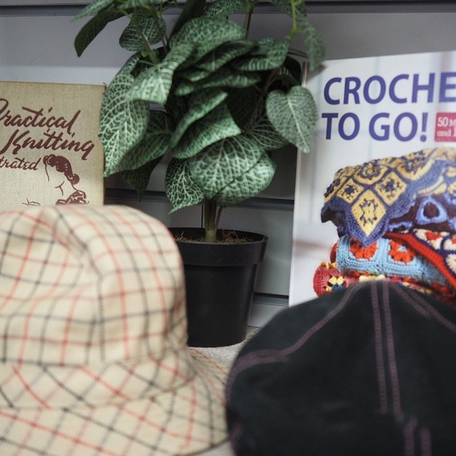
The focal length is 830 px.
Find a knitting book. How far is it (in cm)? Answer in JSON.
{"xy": [429, 178], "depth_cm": 66.8}
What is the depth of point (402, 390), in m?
0.54
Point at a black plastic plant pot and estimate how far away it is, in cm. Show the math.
Location: (219, 284)
Edge pixels: (216, 346), (220, 230)
Span in pixels = √((220 − 216)² + (346 − 230)²) = 116 px
Physical span ≈ 10.4 cm
Distance from the camera = focal length × physical span / span in pixels = 830 × 10.4 / 116 = 74.4 cm
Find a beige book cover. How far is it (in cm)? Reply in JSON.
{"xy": [15, 152], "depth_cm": 82.7}
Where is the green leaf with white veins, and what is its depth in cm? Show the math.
Location: (121, 122)
Edge pixels: (114, 172), (127, 74)
Span in pixels = √((127 − 114)² + (172 − 74)²) = 99 px
Physical span ≈ 8.4 cm
Distance from the camera = focal length × physical span / span in pixels = 830 × 8.4 / 99 = 70.4 cm
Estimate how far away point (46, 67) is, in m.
0.88
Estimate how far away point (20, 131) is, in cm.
82.4
